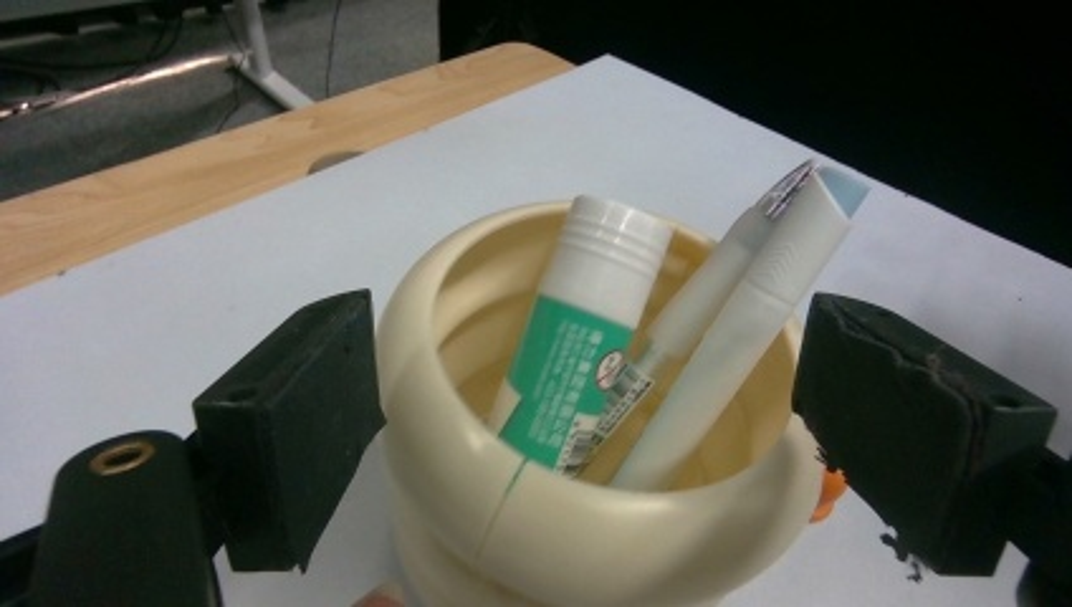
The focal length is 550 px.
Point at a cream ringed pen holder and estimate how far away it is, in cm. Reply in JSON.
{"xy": [514, 537], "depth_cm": 9.2}
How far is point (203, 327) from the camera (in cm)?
22.1
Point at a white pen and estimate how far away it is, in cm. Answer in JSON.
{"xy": [805, 239], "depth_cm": 11.4}
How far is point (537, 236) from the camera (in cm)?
14.6
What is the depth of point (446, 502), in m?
0.096
